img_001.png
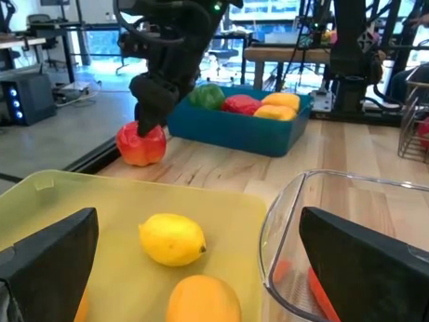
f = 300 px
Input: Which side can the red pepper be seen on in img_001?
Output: Left.
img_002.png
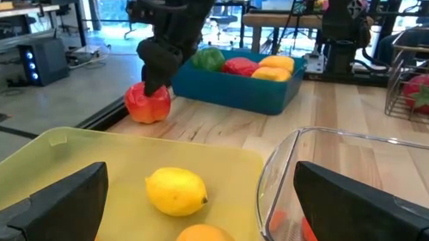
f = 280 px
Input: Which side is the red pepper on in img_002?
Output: Left.
